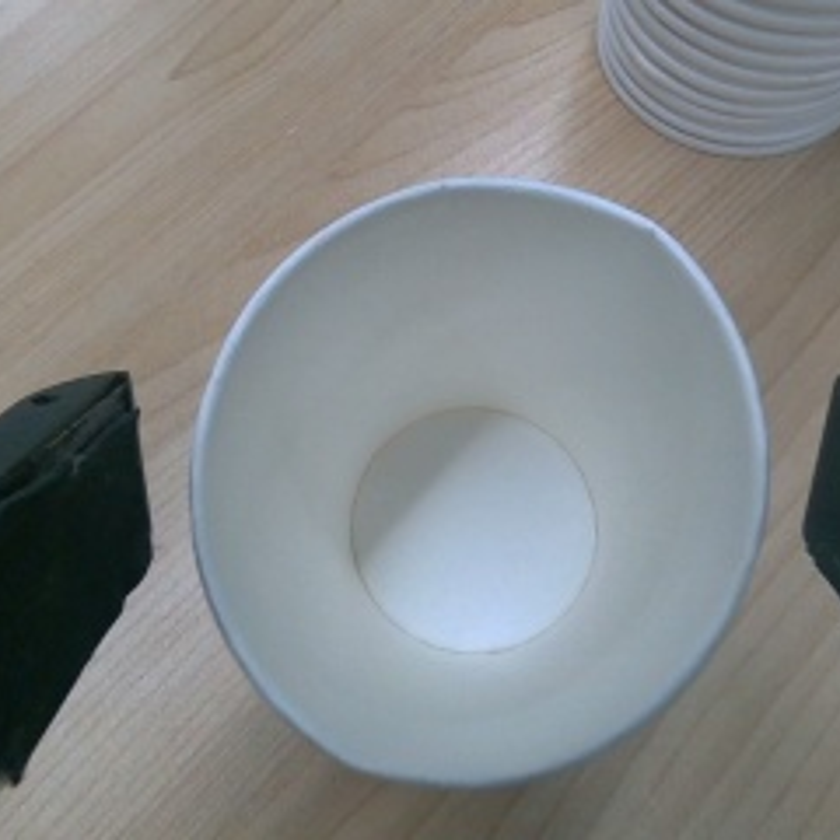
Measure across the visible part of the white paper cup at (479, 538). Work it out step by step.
Real span ≈ 7.4 cm
Opposite edges: (479, 180), (479, 782)
Apparent span = 782 − 180 = 602 px
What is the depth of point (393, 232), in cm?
10.8
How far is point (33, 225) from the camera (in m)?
0.196
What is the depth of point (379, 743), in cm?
8.7
